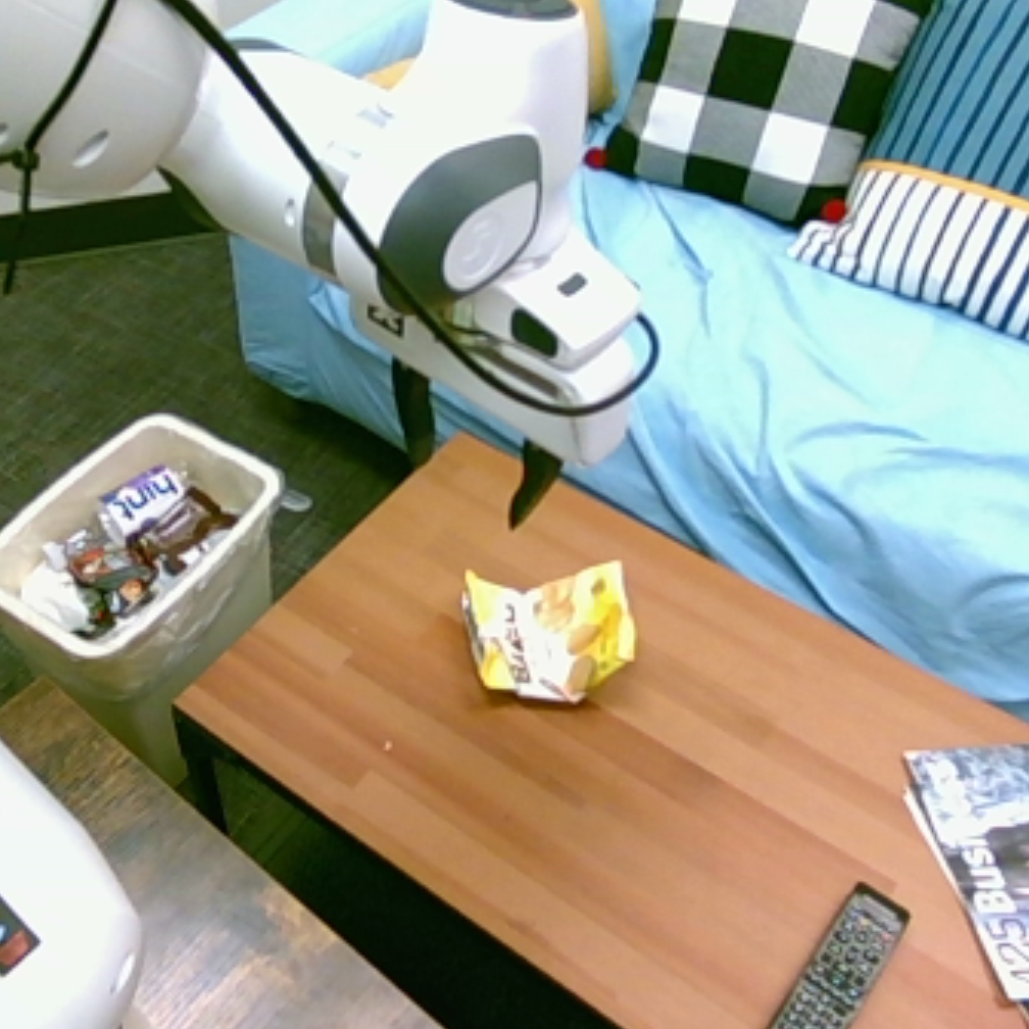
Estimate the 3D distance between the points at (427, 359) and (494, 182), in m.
0.219
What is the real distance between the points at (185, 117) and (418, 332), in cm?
38.5
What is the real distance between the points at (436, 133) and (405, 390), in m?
0.280
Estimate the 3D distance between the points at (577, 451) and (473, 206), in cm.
20.3
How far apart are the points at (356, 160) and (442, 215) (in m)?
0.048
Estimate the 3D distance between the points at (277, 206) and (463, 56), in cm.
11.2
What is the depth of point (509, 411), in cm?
72.9
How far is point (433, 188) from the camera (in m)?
0.539
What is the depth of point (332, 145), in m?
0.558
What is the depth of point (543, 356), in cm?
66.8
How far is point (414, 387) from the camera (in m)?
0.800
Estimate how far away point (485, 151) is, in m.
0.552
